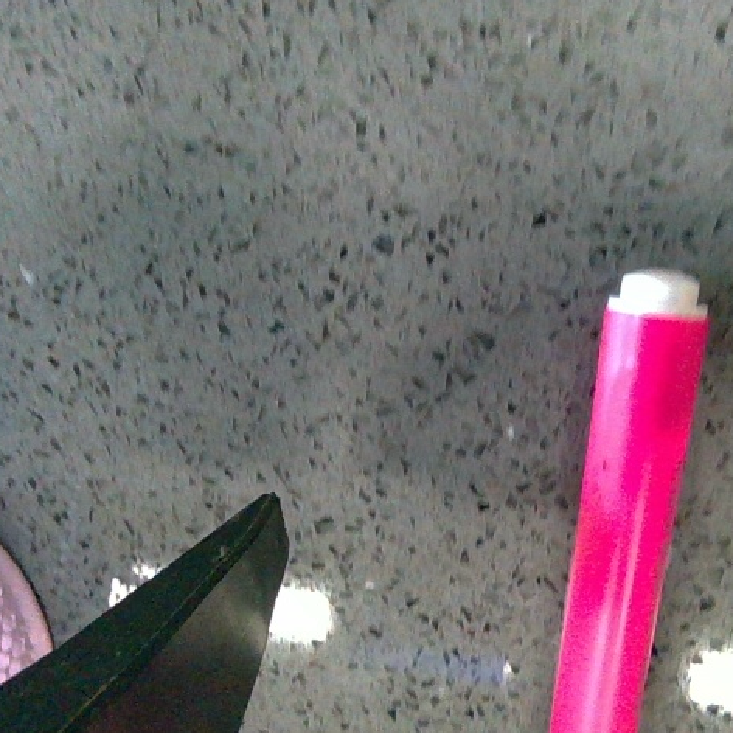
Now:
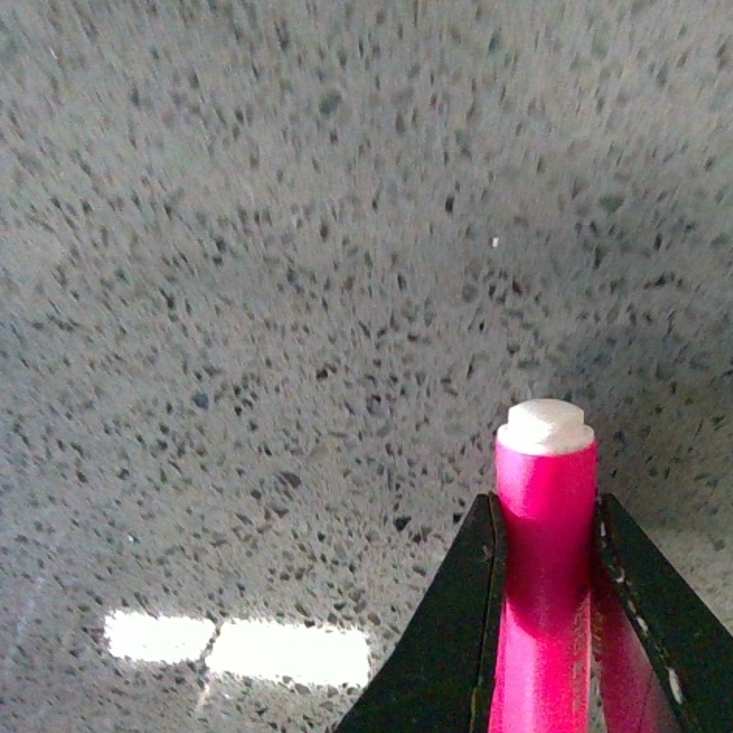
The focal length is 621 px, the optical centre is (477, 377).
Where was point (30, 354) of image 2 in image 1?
[176, 182]
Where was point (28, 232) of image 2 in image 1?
[191, 33]
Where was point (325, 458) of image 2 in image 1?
[532, 317]
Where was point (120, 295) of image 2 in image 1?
[300, 115]
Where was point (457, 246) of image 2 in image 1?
[729, 75]
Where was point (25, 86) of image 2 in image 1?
out of view
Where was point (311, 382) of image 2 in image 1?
[527, 228]
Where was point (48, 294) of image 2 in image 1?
[208, 110]
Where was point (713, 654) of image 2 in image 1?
on the gripper
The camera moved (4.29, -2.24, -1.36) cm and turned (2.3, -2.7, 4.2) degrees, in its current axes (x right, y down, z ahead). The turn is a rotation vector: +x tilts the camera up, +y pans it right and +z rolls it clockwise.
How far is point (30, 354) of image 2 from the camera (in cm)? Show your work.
Same point in image 1: (176, 182)
Lens distortion: small
Corrected for the turn = (176, 182) rotated by (-2.3, 2.7, -4.2) degrees = (202, 234)
Disparity in x = 202 - 30 = 172 px
Pixels from centre = 202 - 477 = -275 px
Depth = (focal length * move right - pixels from centre * move ahead) / disparity = (621 * 4.29 - (-275) * (-1.36)) / 172 = (2664.09 - 374) / 172 = 2290.09 / 172 = 13.3 cm
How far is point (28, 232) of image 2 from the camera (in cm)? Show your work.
Same point in image 1: (191, 33)
Lens distortion: small
Corrected for the turn = (191, 33) rotated by (-2.3, 2.7, -4.2) degrees = (209, 91)
Disparity in x = 209 - 28 = 181 px
Pixels from centre = 209 - 477 = -268 px
Depth = (focal length * move right - pixels from centre * move ahead) / disparity = (621 * 4.29 - (-268) * (-1.36)) / 181 = (2664.09 - 364.48) / 181 = 2299.61 / 181 = 12.7 cm
